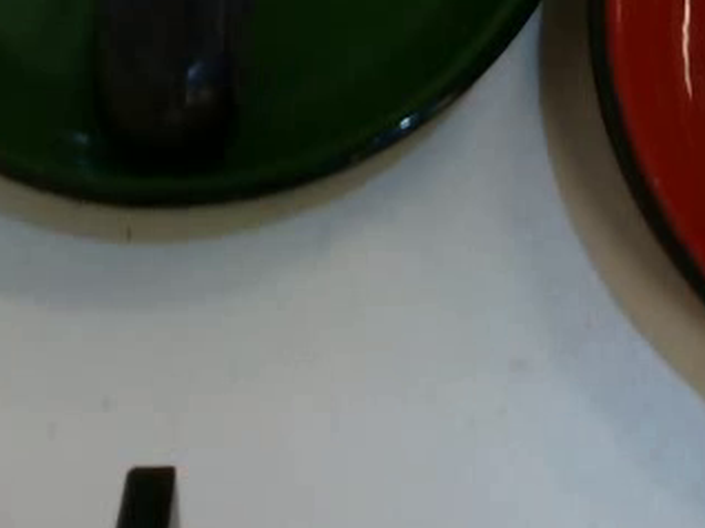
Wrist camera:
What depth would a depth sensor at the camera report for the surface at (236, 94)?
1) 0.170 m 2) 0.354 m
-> 2
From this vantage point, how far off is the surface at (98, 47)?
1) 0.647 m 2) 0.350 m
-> 2
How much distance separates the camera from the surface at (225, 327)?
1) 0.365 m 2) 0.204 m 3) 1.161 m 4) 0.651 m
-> 1
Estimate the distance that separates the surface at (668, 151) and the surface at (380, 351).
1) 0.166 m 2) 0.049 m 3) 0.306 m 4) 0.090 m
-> 4
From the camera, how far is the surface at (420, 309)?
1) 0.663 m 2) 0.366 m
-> 2
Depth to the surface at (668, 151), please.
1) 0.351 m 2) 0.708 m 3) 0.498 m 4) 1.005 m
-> 1
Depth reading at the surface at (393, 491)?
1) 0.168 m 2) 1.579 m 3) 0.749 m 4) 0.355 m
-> 4
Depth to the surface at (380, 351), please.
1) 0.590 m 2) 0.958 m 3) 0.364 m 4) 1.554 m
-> 3
